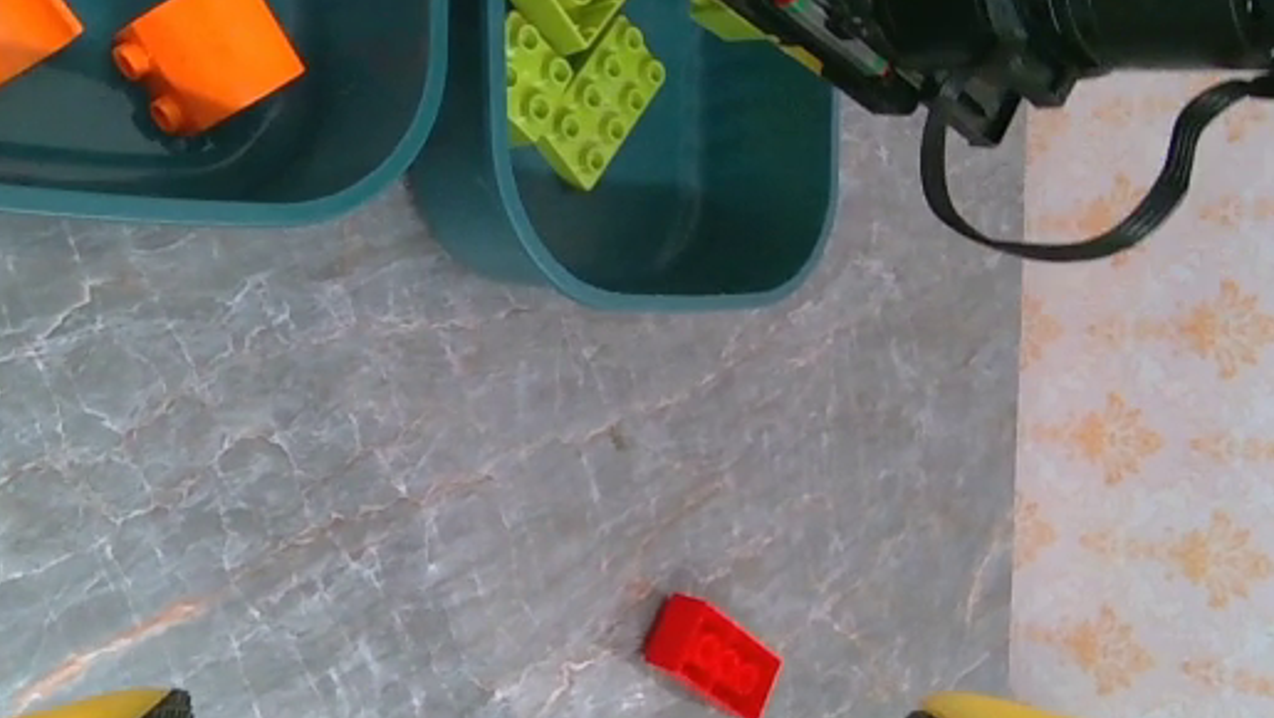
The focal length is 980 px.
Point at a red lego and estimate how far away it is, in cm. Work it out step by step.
Position in the image: (691, 644)
Edges: (695, 688), (736, 624)
Span in pixels = √((736 - 695)² + (688 - 624)²) = 76 px
Actual span ≈ 3.2 cm
Depth = focal length × actual span / span in pixels = 980 × 3.2 / 76 = 41.3 cm
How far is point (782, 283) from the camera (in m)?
0.35
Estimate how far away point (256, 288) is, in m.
0.29
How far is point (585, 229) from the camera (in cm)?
37.3
